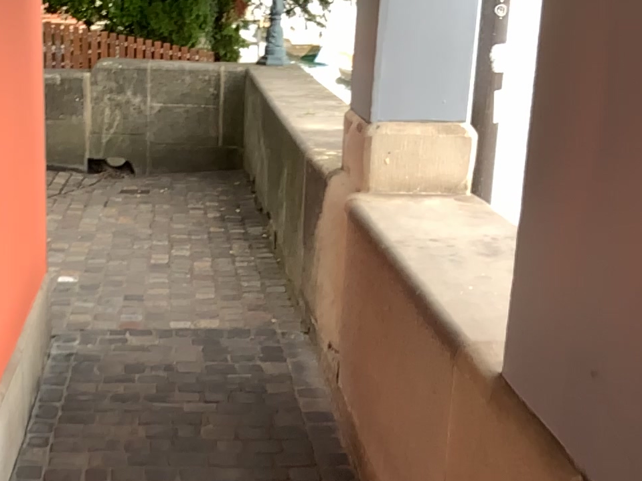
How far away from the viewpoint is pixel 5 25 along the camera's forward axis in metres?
2.72

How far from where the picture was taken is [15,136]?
2.88 m

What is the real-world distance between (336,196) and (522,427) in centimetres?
215

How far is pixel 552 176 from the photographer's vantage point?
5.48ft

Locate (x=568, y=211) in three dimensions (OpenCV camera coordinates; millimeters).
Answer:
(356, -41, 1619)

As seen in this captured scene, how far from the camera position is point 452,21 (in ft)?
11.1

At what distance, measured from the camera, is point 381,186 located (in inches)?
136

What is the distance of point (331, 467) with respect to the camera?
306 cm

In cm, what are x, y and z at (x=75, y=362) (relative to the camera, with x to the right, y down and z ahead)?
(-87, 43, 373)

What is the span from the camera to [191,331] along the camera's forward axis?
4.15 m

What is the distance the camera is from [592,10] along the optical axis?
154 cm

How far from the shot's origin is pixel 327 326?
3815mm

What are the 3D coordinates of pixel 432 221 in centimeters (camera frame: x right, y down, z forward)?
(31, -5, 305)
